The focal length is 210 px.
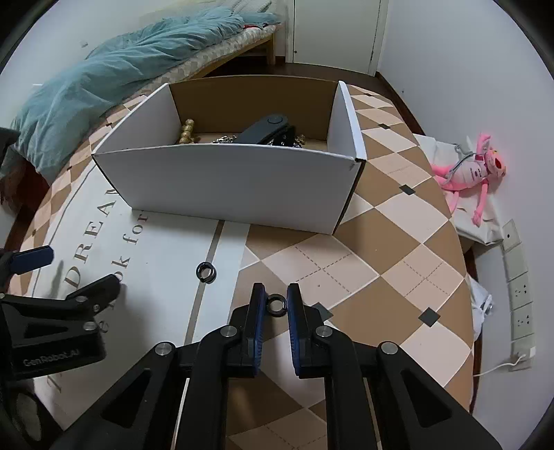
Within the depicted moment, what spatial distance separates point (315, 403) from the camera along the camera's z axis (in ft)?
0.302

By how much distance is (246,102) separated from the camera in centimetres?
17.5

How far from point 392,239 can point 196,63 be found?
2.579 ft

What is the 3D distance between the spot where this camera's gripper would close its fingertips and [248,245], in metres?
0.038

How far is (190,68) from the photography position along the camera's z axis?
500mm

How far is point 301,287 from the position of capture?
12.9cm

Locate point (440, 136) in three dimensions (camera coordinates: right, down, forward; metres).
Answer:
(0.798, -0.479, 0.712)

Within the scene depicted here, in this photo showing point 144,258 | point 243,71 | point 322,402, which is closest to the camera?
point 322,402

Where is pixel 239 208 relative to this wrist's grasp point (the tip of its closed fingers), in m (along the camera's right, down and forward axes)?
(-0.024, -0.054, 0.008)

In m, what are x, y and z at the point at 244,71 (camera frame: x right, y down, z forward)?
(-0.269, -1.419, 1.439)

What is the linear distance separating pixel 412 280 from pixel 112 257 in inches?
9.14

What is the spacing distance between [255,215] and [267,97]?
118mm

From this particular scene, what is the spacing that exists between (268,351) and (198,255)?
78 millimetres

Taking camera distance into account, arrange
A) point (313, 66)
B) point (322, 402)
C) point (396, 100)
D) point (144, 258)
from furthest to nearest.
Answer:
point (313, 66), point (396, 100), point (144, 258), point (322, 402)

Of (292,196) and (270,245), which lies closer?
(292,196)

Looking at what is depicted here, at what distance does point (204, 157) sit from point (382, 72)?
7.288ft

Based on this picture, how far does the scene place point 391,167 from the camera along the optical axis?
0.185m

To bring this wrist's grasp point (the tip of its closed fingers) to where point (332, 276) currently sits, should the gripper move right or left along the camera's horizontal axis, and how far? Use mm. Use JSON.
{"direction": "right", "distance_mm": 35}

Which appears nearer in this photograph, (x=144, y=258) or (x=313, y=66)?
(x=144, y=258)

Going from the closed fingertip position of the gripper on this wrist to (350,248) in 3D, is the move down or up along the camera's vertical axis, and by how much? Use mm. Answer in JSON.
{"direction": "up", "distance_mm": 28}

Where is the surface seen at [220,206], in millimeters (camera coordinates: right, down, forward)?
(-36, -19, 137)

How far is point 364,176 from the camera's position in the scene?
178 millimetres

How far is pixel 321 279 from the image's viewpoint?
0.131 meters

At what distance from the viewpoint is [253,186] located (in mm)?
115

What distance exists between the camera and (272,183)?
0.366ft

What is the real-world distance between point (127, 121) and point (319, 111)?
171mm

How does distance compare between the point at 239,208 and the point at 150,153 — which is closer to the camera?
the point at 150,153
